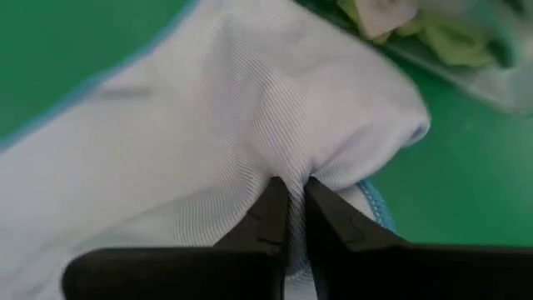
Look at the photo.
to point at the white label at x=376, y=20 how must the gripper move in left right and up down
Right: 5.6 cm, then up: 7.2 cm
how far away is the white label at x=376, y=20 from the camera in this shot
16.0 cm
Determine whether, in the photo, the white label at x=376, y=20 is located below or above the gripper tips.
Above
